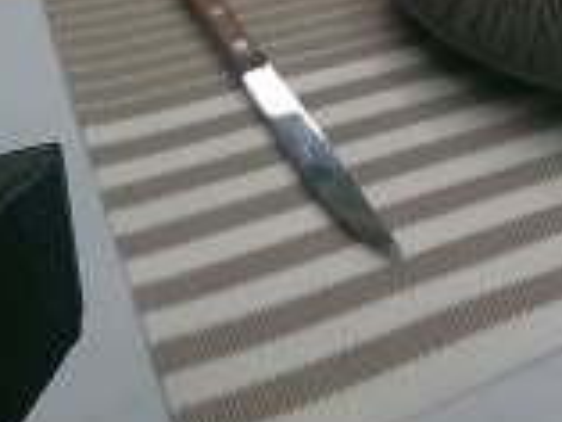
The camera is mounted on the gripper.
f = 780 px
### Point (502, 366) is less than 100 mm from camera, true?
Nope.

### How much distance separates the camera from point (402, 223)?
250 mm.

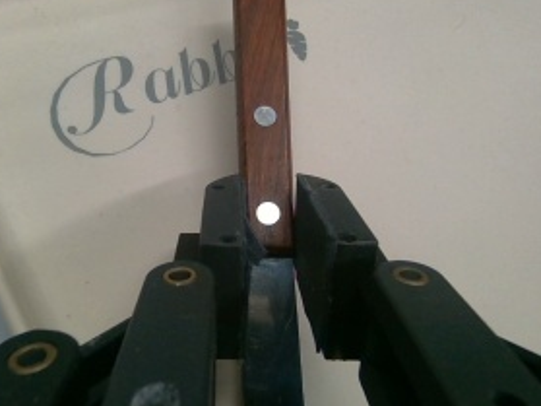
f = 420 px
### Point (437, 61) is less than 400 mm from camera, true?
Yep.

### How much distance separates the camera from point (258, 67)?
101 mm.

